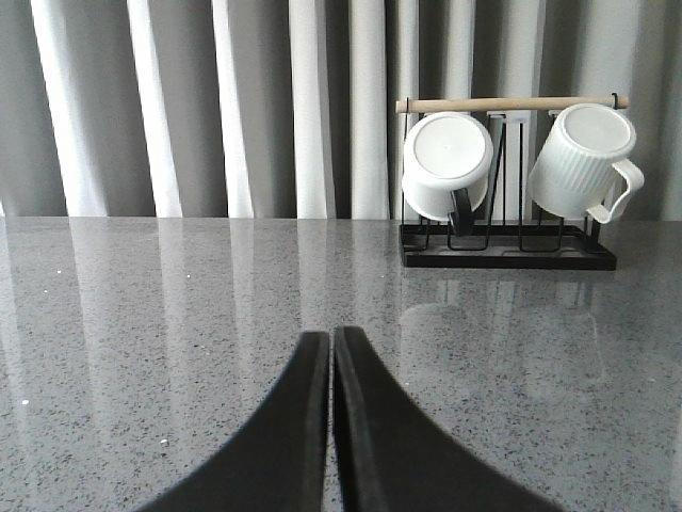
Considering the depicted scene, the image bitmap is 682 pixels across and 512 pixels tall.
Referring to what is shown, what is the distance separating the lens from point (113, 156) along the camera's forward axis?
81.6cm

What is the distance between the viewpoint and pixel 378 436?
2.85 inches

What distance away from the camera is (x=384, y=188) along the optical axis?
77.5cm

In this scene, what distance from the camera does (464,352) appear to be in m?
0.397

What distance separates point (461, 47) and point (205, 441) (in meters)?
0.598

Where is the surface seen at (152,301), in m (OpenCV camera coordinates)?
(-0.181, 0.066, 0.504)

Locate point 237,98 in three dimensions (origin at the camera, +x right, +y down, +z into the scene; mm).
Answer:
(-148, -190, 743)

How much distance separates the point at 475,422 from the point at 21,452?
0.265m

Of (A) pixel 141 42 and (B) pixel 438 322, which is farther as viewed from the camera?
(A) pixel 141 42

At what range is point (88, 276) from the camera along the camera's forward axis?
0.572 metres

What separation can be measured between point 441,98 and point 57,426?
605mm

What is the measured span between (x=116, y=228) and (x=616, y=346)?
0.644m

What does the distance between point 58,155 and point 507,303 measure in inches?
28.62

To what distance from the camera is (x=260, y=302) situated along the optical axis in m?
0.495

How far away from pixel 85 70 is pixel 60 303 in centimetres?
42.1

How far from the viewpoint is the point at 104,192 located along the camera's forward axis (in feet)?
2.686

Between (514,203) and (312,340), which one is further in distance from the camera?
(514,203)

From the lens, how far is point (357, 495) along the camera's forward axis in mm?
68

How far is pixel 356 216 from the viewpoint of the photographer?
2.605ft

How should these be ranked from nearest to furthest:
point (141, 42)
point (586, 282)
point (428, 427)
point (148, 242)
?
point (428, 427)
point (586, 282)
point (148, 242)
point (141, 42)

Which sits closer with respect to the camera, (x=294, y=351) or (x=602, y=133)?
(x=294, y=351)

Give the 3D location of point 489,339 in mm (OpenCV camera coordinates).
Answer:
(118, 85, 415)

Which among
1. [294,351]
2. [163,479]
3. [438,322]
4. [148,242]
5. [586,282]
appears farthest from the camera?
[148,242]
